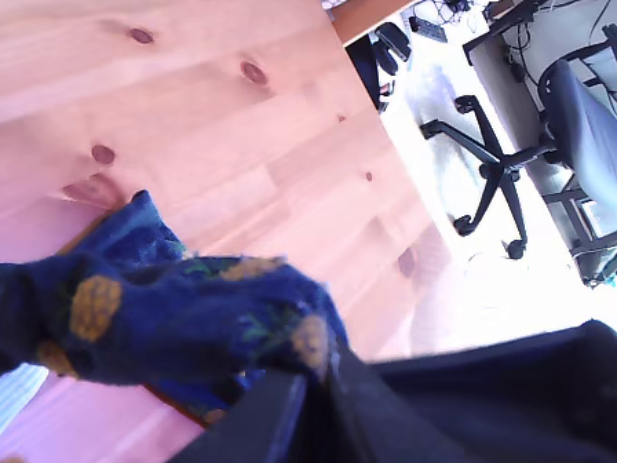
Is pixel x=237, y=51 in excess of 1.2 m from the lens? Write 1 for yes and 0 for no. 0
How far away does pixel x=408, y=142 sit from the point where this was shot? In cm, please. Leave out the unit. 231.4
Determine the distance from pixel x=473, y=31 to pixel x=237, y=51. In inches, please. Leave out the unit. 69.2
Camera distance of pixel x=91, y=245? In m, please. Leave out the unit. 0.355
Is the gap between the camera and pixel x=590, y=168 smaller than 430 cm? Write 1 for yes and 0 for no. 1
